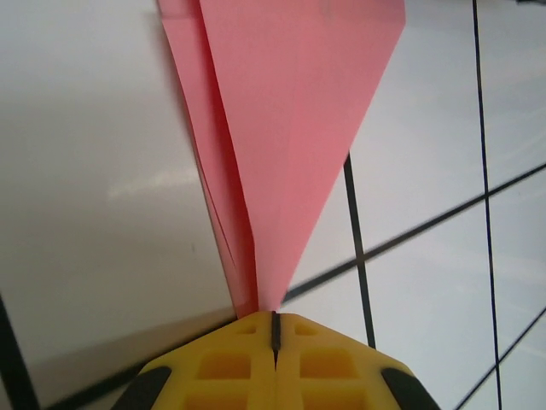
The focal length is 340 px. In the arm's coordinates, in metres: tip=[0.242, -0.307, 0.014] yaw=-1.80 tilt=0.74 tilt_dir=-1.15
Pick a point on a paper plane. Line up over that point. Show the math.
Paper plane: at (290, 128)
Going straight down, the gripper lands at: (262, 322)
Offset right in the picture ≈ 0.009 m
Offset up in the picture ≈ 0.058 m
Picture right, in the arm's axes = (cos(yaw), sin(yaw)) = (cos(-1.80), sin(-1.80)) = (-0.227, -0.974)
Picture up, in the arm's axes = (-sin(yaw), cos(yaw)) = (0.974, -0.227)
Move = offset right · picture right + offset up · picture up = 0.009 · (-0.227, -0.974) + 0.058 · (0.974, -0.227) = (0.054, -0.022) m
New position = tip + move = (0.242, -0.307) + (0.054, -0.022) = (0.296, -0.329) m
Length of the move = √(0.054² + (-0.022)²) = 0.058 m
Lined up already (within 0.02 m)? 0.058 ≥ 0.02, so no
